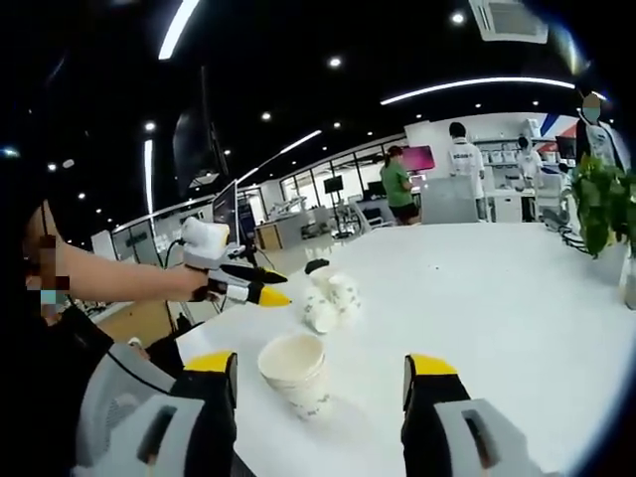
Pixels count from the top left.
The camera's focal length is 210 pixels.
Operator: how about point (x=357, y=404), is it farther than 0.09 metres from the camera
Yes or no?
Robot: Yes.
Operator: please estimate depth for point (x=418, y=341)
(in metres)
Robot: 0.294 metres.
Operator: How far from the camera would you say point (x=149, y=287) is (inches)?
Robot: 9.5 inches.
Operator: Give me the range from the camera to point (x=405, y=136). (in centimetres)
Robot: 456.6 centimetres.
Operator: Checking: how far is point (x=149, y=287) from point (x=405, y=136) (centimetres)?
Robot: 596.2 centimetres.
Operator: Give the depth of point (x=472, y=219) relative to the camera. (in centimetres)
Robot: 119.4 centimetres.
